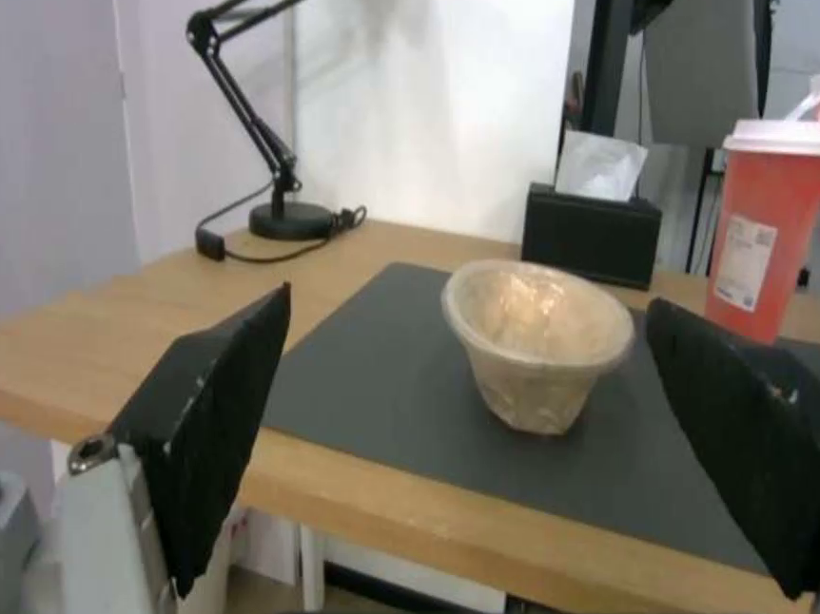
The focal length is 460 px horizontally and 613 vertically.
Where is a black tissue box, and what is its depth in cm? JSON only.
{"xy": [592, 220], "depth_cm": 69.5}
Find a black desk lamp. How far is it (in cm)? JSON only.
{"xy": [291, 221], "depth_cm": 76.1}
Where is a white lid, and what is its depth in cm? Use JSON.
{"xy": [785, 138], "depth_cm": 37.0}
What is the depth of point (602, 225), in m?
0.693
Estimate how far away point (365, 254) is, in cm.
73.0
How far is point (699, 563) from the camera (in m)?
0.267
